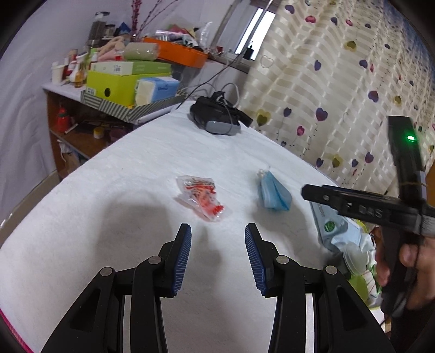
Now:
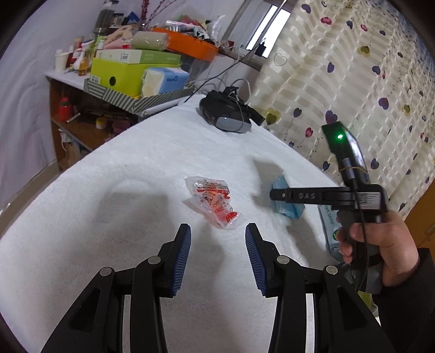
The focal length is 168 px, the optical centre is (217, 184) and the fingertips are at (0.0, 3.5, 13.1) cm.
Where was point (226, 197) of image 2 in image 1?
[212, 192]
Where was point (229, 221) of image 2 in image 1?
[216, 214]
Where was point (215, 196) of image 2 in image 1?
[202, 192]
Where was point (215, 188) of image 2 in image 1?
[202, 184]
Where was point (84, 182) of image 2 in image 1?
[85, 184]
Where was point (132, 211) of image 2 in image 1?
[129, 210]
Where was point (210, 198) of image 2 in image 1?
[198, 193]
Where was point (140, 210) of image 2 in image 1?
[136, 209]
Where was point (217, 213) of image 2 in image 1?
[205, 207]
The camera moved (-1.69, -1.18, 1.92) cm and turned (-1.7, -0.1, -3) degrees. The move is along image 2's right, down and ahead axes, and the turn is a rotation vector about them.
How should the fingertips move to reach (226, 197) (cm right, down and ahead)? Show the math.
Match in image 1: (212, 192)
Lens distortion: small
Without the rotation = (212, 192) rotated by (1.7, 0.1, 3) degrees = (212, 187)
Shift in x = 212 − 226 = -14 px
Pixels from centre = 212 − 217 = -5 px
Depth = (focal length × move right − pixels from centre × move ahead) ÷ shift = (168 × (-1.69) − (-5) × 1.92) ÷ (-14) = (-283.92 − (-9.6)) ÷ (-14) = -274.32 ÷ (-14) = 19.6 cm
Right of the camera = (x − centre x) × depth ÷ focal length = (226 − 217) × 19.6 ÷ 168 = 1.1 cm
Down from the camera = (y − centre y) × depth ÷ focal length = (197 − 184) × 19.6 ÷ 168 = 1.5 cm
Offset = (right, down, depth) − fingertips = (1.1, 1.5, 19.6) − (0.0, 3.5, 13.1) = (1.1, -2.0, 6.5) cm
Between the fingers? no
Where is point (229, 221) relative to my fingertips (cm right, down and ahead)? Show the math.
Match in image 1: (216, 214)
Lens distortion: small
Without the rotation = (216, 214) rotated by (1.7, 0.1, 3) degrees = (215, 209)
Shift in x = 215 − 229 = -14 px
Pixels from centre = 215 − 217 = -2 px
Depth = (focal length × move right − pixels from centre × move ahead) ÷ shift = (168 × (-1.69) − (-2) × 1.92) ÷ (-14) = (-283.92 − (-3.84)) ÷ (-14) = -280.08 ÷ (-14) = 20.0 cm
Right of the camera = (x − centre x) × depth ÷ focal length = (229 − 217) × 20.0 ÷ 168 = 1.4 cm
Down from the camera = (y − centre y) × depth ÷ focal length = (221 − 184) × 20.0 ÷ 168 = 4.4 cm
Offset = (right, down, depth) − fingertips = (1.4, 4.4, 20.0) − (0.0, 3.5, 13.1) = (1.4, 0.9, 6.9) cm
Between the fingers? no
